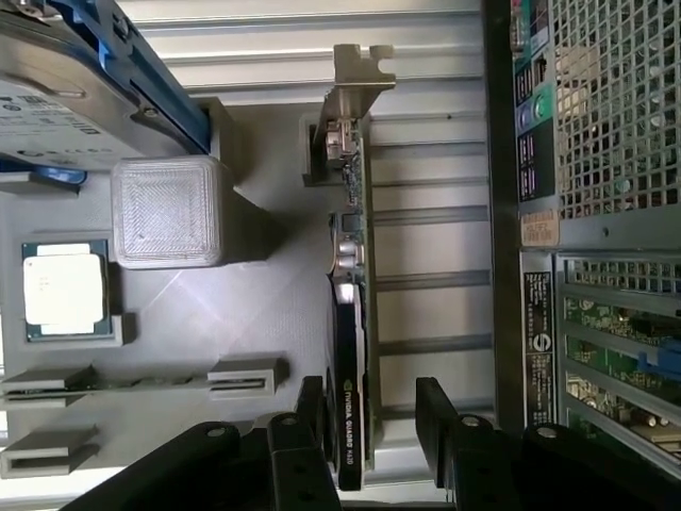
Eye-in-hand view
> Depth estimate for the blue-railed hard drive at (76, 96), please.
13.6 cm.
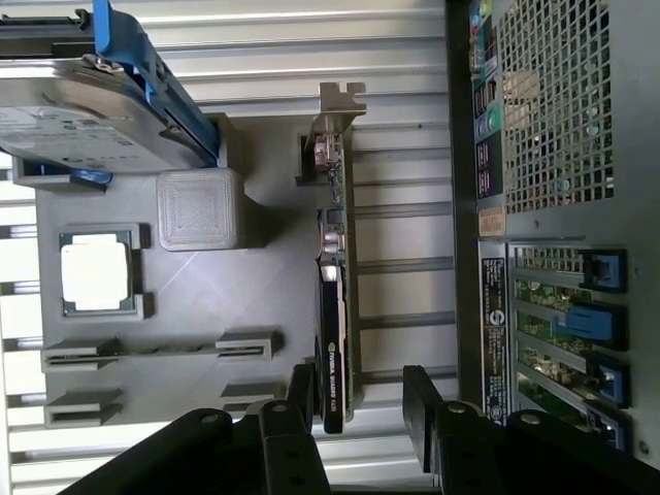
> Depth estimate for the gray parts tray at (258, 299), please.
27.9 cm.
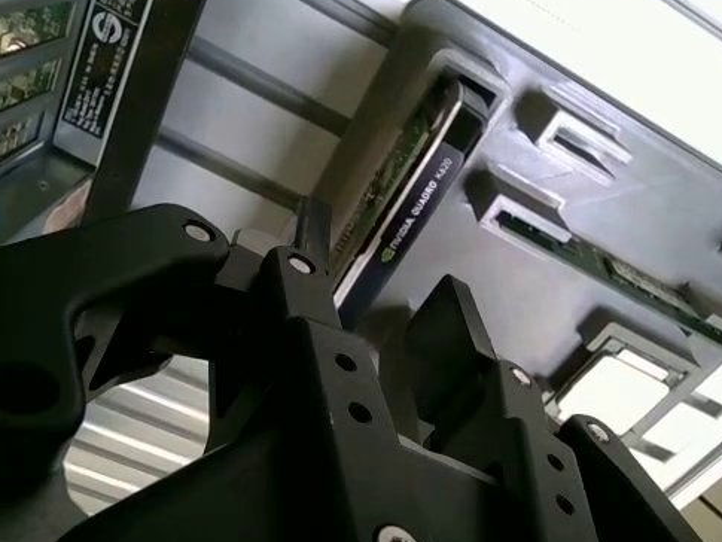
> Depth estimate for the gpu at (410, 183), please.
16.9 cm.
